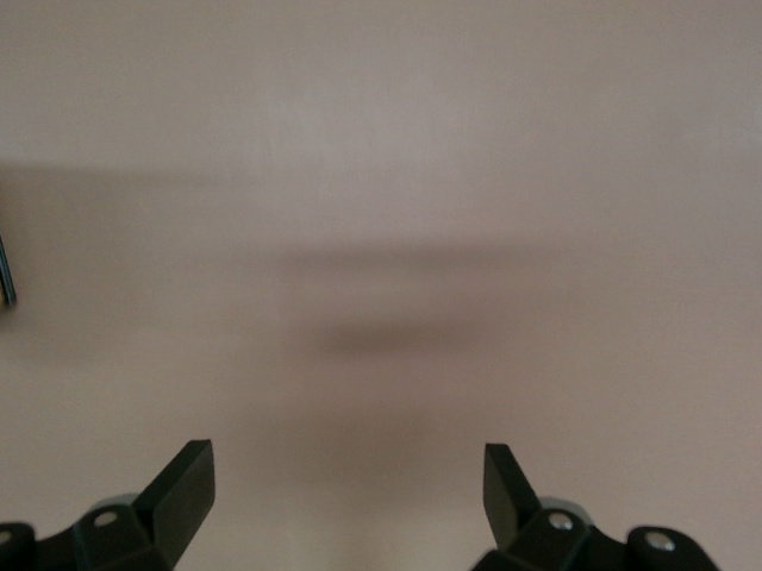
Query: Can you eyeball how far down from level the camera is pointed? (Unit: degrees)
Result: roughly 78 degrees
